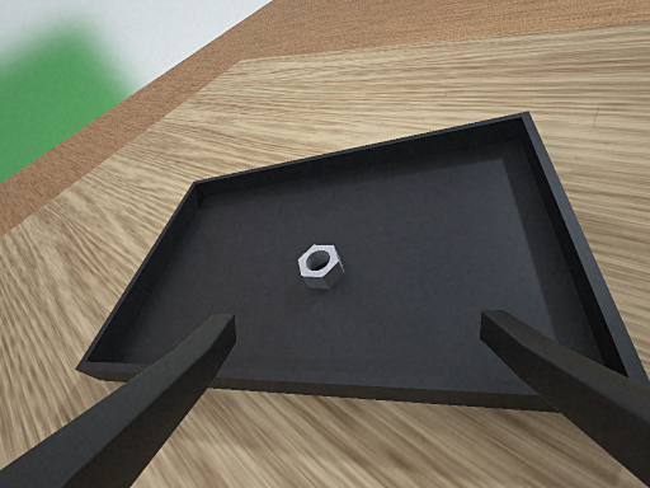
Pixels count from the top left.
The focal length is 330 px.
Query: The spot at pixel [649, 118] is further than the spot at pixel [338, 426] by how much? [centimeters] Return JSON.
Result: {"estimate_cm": 5.8}
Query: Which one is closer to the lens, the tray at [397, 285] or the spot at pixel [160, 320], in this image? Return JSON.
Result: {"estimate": "tray at [397, 285]"}
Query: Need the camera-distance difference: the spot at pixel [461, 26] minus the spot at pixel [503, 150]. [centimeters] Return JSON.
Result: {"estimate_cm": 171.4}
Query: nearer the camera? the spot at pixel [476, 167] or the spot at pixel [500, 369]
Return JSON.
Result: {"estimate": "spot at pixel [500, 369]"}
